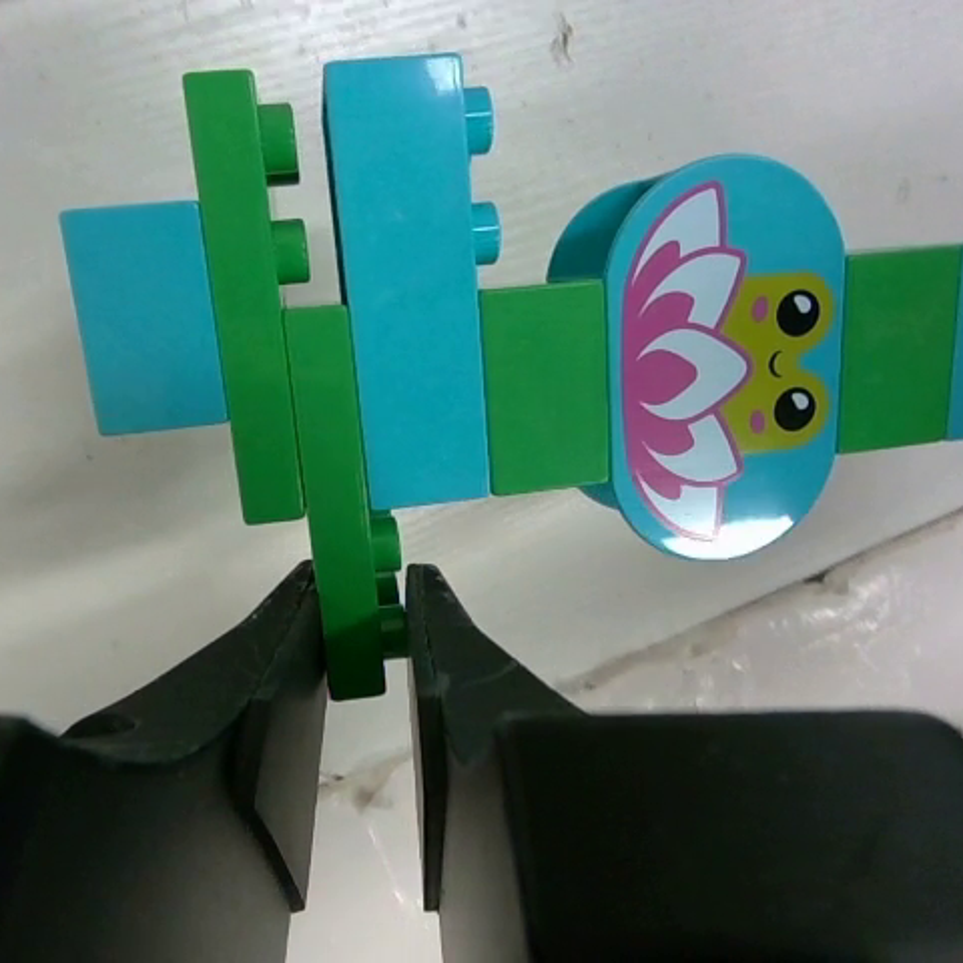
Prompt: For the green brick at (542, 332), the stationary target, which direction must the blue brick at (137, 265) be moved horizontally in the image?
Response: Right.

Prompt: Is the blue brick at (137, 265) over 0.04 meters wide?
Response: No.

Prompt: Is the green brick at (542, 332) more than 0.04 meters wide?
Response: No.

